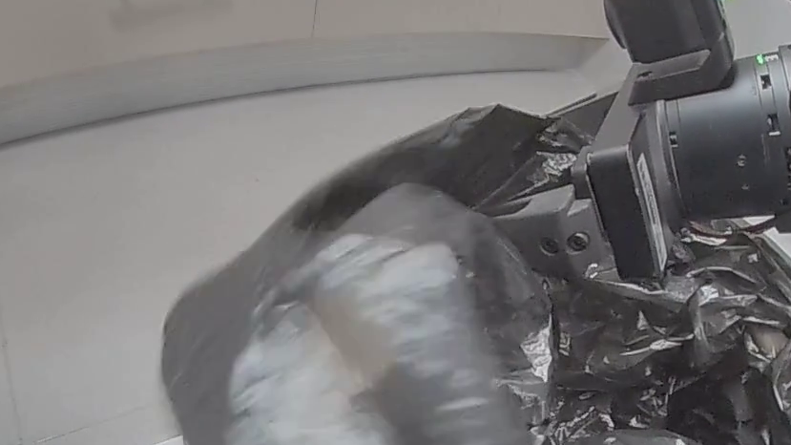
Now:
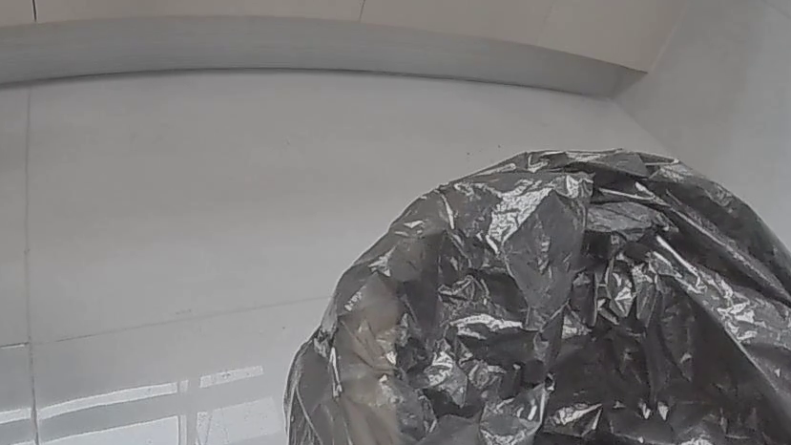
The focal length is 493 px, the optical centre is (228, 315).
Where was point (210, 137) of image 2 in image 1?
[174, 184]
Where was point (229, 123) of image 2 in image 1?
[192, 166]
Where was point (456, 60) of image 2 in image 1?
[414, 58]
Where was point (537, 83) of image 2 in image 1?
[498, 67]
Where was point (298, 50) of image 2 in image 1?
[252, 74]
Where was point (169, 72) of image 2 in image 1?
[123, 117]
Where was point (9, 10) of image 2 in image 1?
out of view
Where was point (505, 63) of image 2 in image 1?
[463, 53]
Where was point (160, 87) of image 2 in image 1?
[117, 136]
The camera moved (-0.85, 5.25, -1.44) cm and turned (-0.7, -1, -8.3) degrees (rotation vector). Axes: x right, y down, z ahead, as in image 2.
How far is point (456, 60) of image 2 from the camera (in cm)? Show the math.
In image 1: (414, 58)
Lens distortion: too large to triangulate
Depth by eye: about 79.2 cm
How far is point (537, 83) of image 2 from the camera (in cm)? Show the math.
In image 1: (498, 67)
Lens distortion: too large to triangulate
Depth by eye: about 87.5 cm
